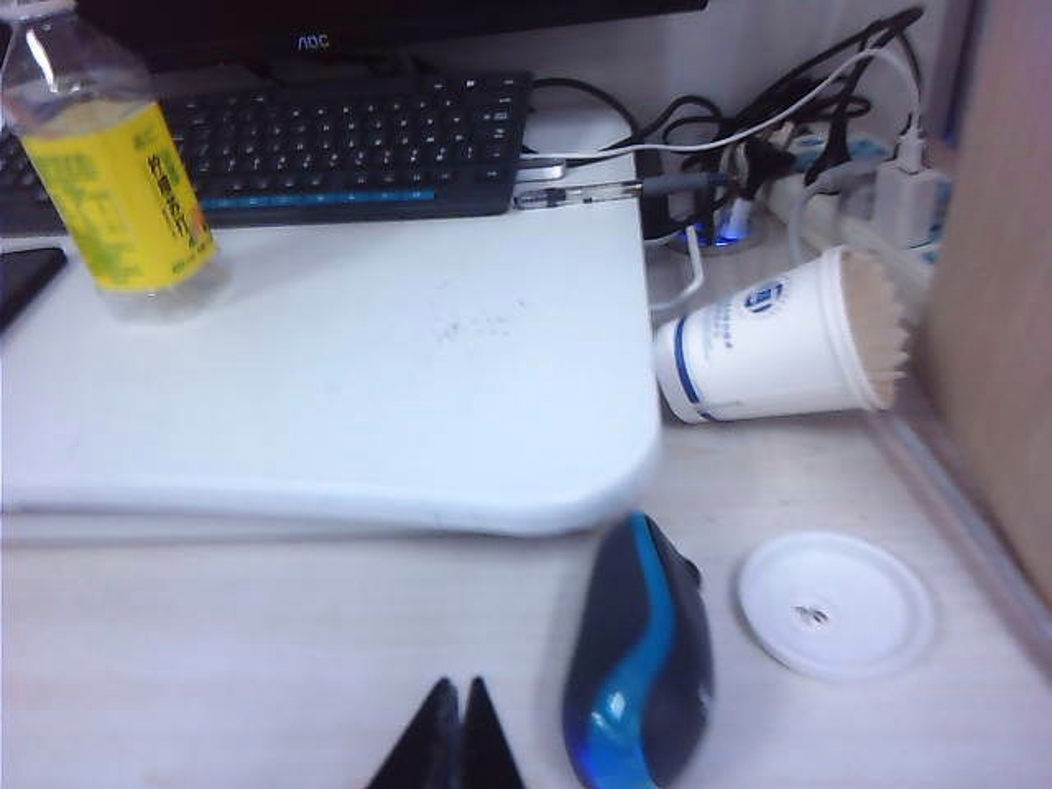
how wide would u say the white lid at [834, 607] is -> about 70 millimetres
